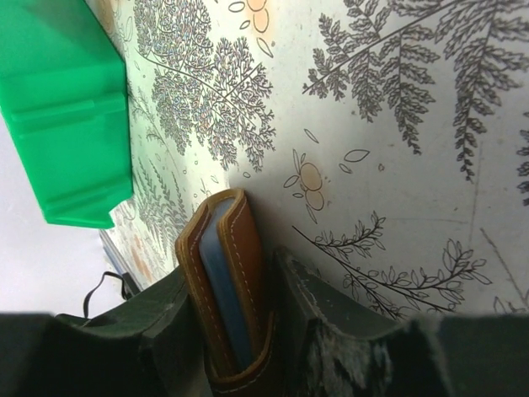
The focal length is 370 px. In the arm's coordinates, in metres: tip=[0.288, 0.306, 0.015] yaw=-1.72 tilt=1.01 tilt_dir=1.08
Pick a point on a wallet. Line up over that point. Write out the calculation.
Wallet: pixel (246, 383)
Going straight down, the gripper lands at: (259, 244)
Offset right in the image ≈ 0.045 m (measured parallel to the ground, though from here the point appears left of the landing spot)
Offset up in the image ≈ -0.007 m
Image right, in the arm's axes = (cos(yaw), sin(yaw)) = (cos(-1.72), sin(-1.72)) = (-0.149, -0.989)
Image up, in the arm's axes = (-sin(yaw), cos(yaw)) = (0.989, -0.149)
Move = offset right × image right + offset up × image up = 0.045 × (-0.149, -0.989) + (-0.007) × (0.989, -0.149) = (-0.014, -0.043) m
New position = tip + move = (0.288, 0.306) + (-0.014, -0.043) = (0.274, 0.263) m
Distance to move = √((-0.014)² + (-0.043)²) = 0.045 m
Lined up before moving (within 0.02 m)? 0.045 ≥ 0.02, so no
